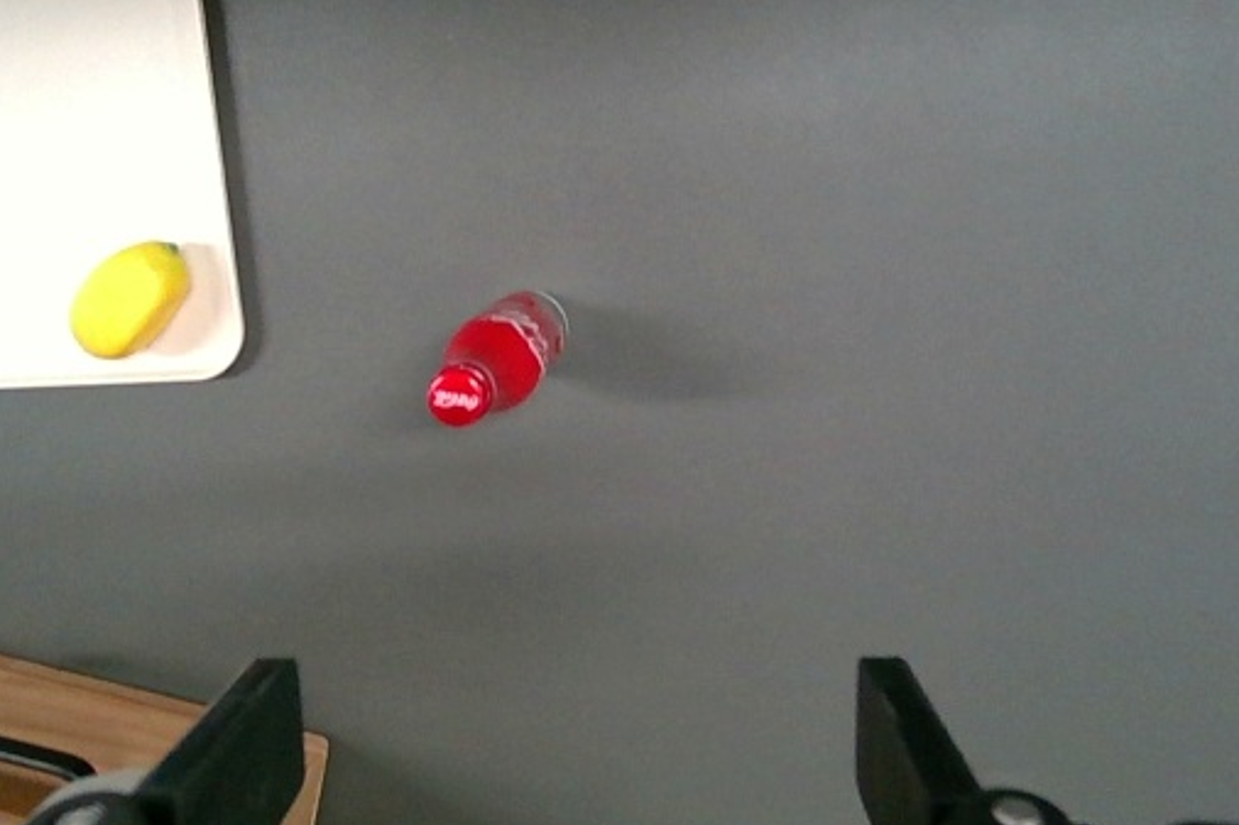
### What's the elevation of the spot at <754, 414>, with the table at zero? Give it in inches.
It's 0.0 in up.

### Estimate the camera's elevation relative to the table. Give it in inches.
It's 23.5 in up.

